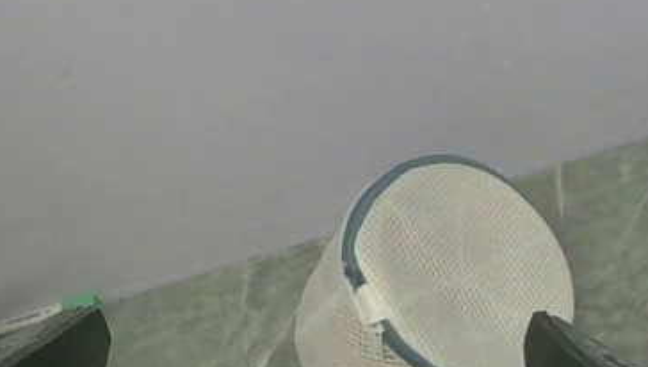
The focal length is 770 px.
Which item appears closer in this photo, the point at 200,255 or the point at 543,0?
the point at 543,0

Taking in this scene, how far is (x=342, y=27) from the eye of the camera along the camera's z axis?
0.57 meters

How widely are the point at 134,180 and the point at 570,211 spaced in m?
0.35

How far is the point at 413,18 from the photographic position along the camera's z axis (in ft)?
1.89

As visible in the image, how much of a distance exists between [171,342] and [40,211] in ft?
0.50

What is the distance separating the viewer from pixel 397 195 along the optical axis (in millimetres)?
483

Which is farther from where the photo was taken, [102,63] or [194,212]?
[194,212]

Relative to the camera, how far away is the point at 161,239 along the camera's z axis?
665 millimetres

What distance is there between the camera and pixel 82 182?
0.62 metres

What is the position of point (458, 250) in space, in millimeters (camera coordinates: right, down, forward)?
(87, 43, 491)

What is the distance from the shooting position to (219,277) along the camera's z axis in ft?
2.21

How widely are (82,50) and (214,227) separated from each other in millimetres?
187

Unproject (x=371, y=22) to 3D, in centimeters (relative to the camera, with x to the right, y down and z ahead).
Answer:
(3.5, -11.7, 57.2)

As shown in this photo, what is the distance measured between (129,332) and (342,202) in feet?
0.70

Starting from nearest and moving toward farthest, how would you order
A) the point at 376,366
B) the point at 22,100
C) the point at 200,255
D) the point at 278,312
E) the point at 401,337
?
the point at 401,337, the point at 376,366, the point at 22,100, the point at 278,312, the point at 200,255

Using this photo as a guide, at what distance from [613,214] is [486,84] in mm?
144

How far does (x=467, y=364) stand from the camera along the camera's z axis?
442 millimetres

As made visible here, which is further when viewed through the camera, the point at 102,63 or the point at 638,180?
the point at 638,180

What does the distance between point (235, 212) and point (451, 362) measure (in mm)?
278

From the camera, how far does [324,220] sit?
675mm

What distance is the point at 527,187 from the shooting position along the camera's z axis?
2.140ft

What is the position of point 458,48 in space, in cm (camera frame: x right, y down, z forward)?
(10.3, -10.2, 59.4)

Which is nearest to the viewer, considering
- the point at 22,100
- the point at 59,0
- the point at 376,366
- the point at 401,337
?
the point at 401,337
